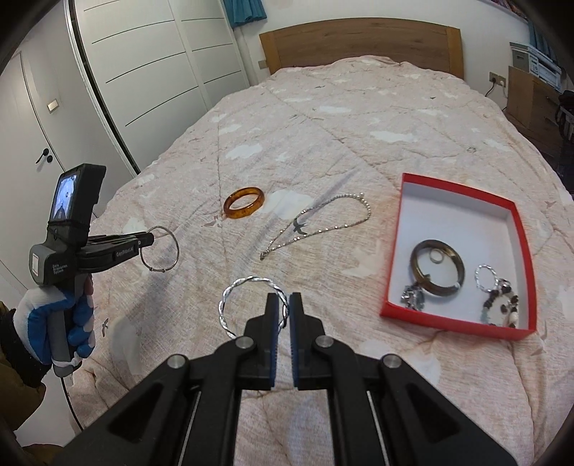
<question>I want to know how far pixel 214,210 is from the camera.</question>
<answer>Approx. 381 mm</answer>
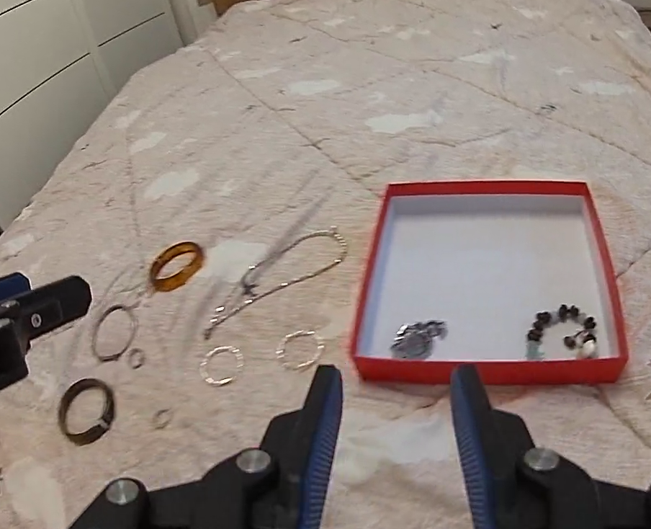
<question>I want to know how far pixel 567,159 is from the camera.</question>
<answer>Approx. 473 mm</answer>
